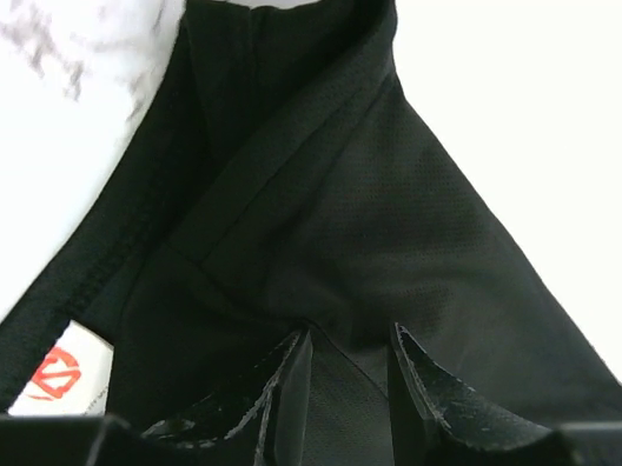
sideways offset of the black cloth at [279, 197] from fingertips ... left by 0.019 m
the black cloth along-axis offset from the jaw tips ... 0.024 m
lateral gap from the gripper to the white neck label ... left by 0.075 m
